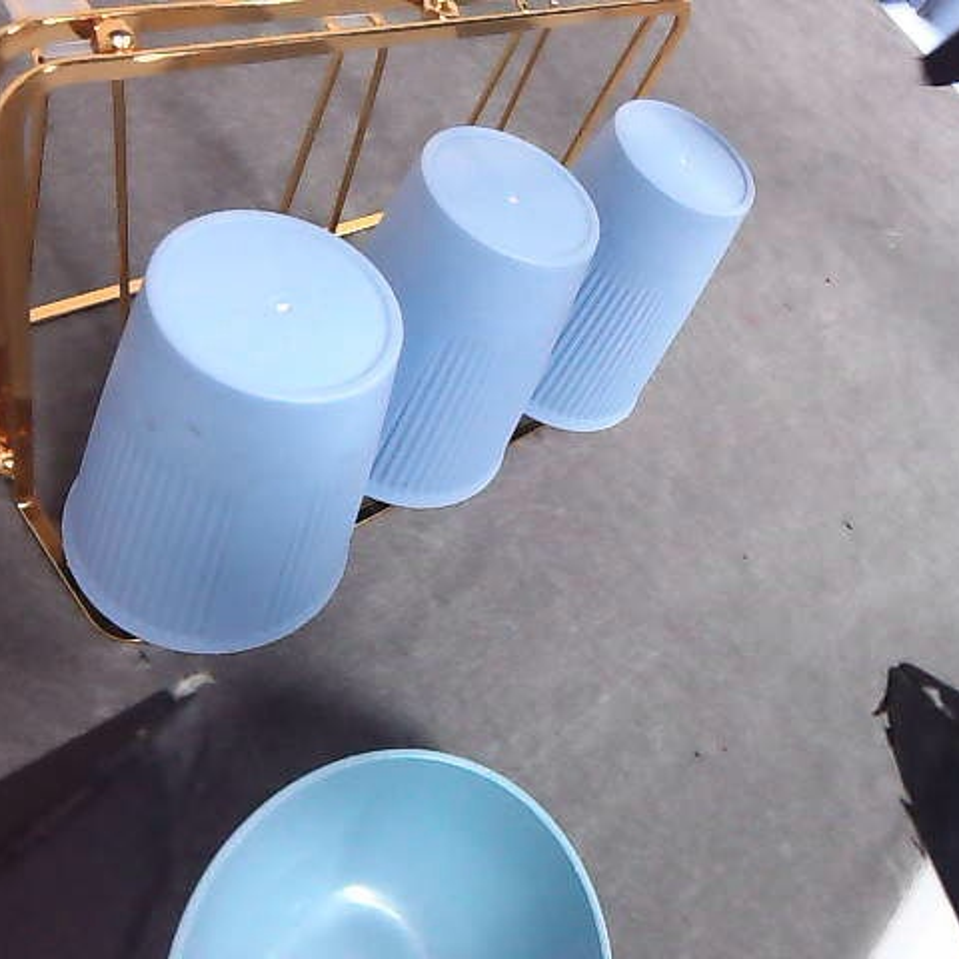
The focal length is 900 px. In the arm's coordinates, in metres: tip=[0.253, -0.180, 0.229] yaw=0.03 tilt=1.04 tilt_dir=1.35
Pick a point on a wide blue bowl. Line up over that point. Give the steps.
Wide blue bowl: pixel (400, 854)
Where the gripper would land: (299, 945)
Error right in the picture ≈ 0.025 m
Error up in the picture ≈ 0.025 m
Picture right, in the arm's axes = (cos(yaw), sin(yaw)) = (cos(0.03), sin(0.03)) = (1.000, 0.030)
Picture up, in the arm's axes = (-sin(yaw), cos(yaw)) = (-0.030, 1.000)
Move = error right × picture right + error up × picture up = 0.025 × (1.000, 0.030) + 0.025 × (-0.030, 1.000) = (0.024, 0.026) m
Goal = tip + move = (0.253, -0.180) + (0.024, 0.026) = (0.277, -0.154) m
Distance to move = √(0.024² + 0.026²) = 0.035 m
Lined up already (within 0.02 m)? 0.035 ≥ 0.02, so no
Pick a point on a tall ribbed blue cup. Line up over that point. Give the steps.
Tall ribbed blue cup: pixel (212, 500)
Where the gripper would land: (299, 945)
Error right in the picture ≈ -0.052 m
Error up in the picture ≈ 0.075 m
Picture right, in the arm's axes = (cos(yaw), sin(yaw)) = (cos(0.03), sin(0.03)) = (1.000, 0.030)
Picture up, in the arm's axes = (-sin(yaw), cos(yaw)) = (-0.030, 1.000)
Move = error right × picture right + error up × picture up = -0.052 × (1.000, 0.030) + 0.075 × (-0.030, 1.000) = (-0.054, 0.073) m
Goal = tip + move = (0.253, -0.180) + (-0.054, 0.073) = (0.199, -0.107) m
Distance to move = √((-0.054)² + 0.073²) = 0.091 m
Lined up already (within 0.02 m)? 0.091 ≥ 0.02, so no
